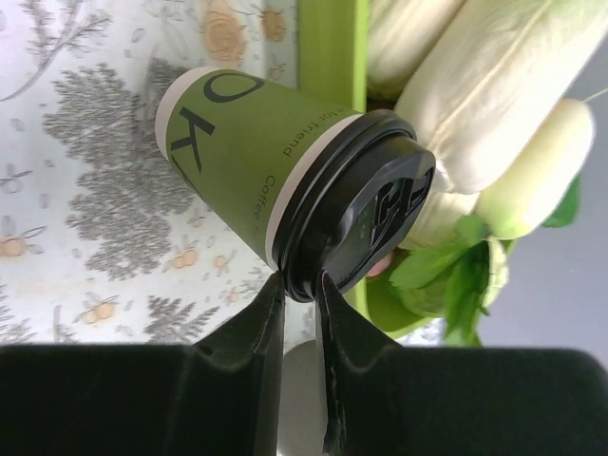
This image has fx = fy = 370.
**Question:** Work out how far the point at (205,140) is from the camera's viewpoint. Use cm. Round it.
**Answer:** 16 cm

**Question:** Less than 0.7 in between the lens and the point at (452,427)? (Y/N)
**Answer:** N

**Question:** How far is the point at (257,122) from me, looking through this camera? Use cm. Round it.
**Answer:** 14 cm

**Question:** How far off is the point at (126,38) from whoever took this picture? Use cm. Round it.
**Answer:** 19 cm

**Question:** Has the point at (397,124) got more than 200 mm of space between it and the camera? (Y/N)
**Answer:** N

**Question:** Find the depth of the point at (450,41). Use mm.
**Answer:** 204 mm

